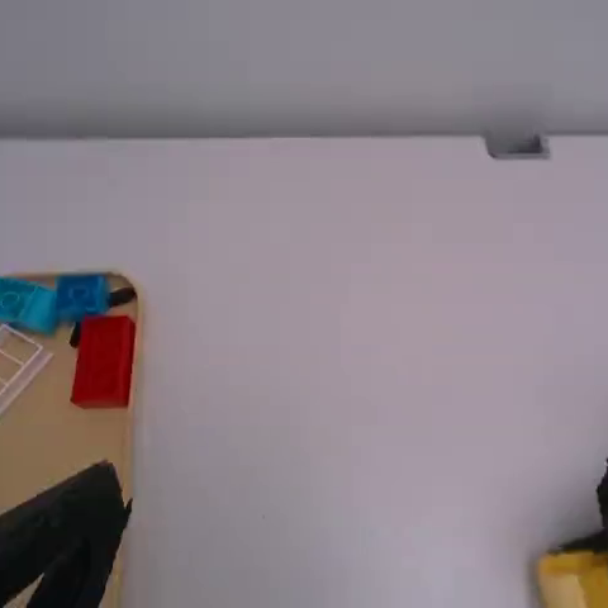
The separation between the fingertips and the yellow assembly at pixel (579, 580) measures 28.1 cm.
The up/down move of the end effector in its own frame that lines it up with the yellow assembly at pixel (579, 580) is 21.2 cm down.
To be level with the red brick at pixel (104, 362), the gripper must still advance 23.0 cm.
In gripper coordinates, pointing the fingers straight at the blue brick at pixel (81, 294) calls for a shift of 21.2 cm to the left and 8.1 cm down.
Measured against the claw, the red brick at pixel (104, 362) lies left.
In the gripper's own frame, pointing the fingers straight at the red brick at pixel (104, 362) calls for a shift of 18.5 cm to the left and 11.8 cm down.
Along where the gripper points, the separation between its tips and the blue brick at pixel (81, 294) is 26.7 cm.
